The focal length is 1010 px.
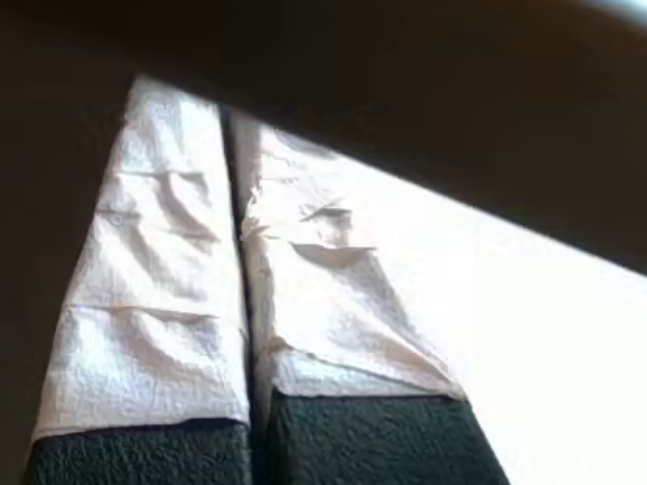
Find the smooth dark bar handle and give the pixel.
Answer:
(453, 24)

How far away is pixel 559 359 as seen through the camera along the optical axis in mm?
1367

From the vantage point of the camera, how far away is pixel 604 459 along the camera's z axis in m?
1.28

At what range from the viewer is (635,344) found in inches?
54.81

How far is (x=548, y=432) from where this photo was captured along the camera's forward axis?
1.29 m

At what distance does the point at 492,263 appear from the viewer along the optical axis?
4.790ft

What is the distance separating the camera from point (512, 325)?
1391 mm

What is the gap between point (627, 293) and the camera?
1424mm
